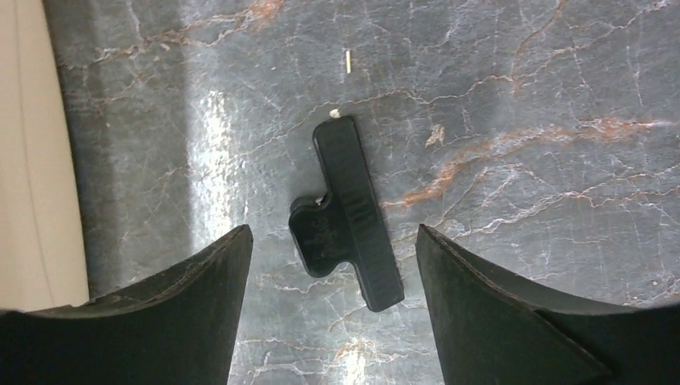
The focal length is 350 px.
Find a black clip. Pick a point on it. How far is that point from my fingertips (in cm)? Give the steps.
Where the fingertips would meet: at (333, 234), depth ≈ 14.9 cm
Black clip: at (338, 232), depth ≈ 17.0 cm
Ahead = object depth − fingertip depth = 17.0 − 14.9 = 2.1 cm
Right of the fingertips ≈ 0.2 cm
Down from the fingertips ≈ 0.2 cm
Total distance = √(ahead² + right² + down²) = √(2.1² + 0.2² + 0.2²) = 2.1 cm
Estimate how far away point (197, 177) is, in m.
0.18
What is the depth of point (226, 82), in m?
0.16
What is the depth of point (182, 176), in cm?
17.9
